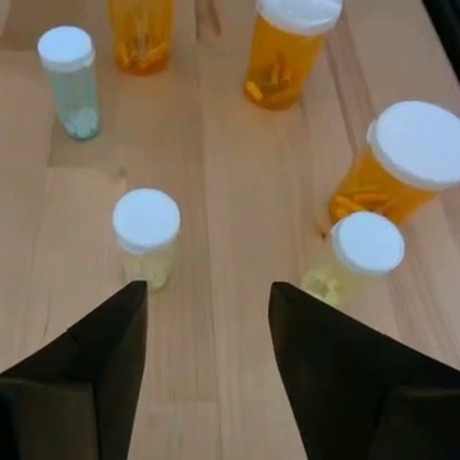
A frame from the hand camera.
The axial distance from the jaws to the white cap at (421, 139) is 9 cm.
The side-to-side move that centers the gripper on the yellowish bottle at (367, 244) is 7 cm to the right.
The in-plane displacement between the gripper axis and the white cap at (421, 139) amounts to 10 cm to the right and 3 cm up.
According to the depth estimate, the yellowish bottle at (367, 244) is 16 cm from the camera.
